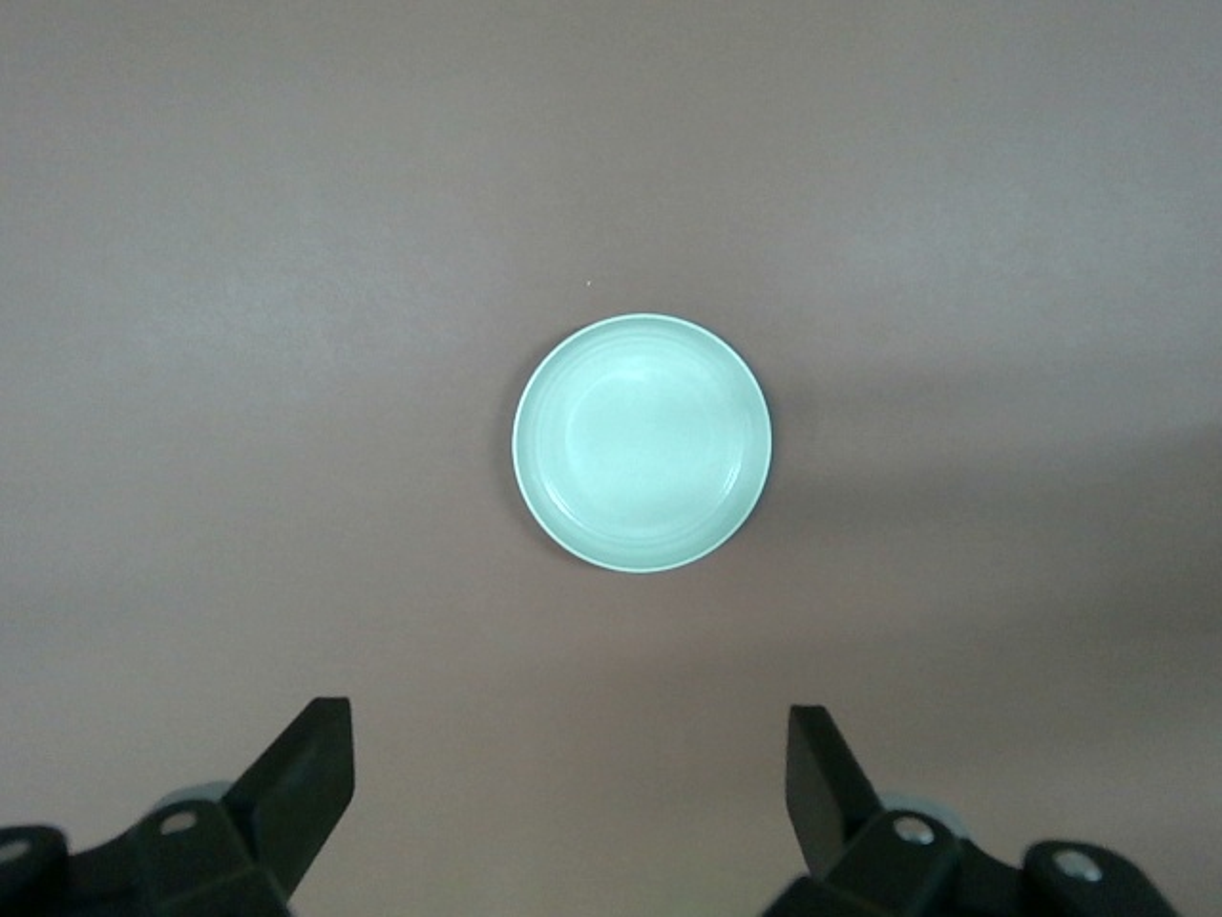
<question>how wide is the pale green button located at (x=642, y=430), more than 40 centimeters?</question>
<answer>no</answer>
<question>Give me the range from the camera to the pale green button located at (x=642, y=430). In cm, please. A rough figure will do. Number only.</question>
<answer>53</answer>
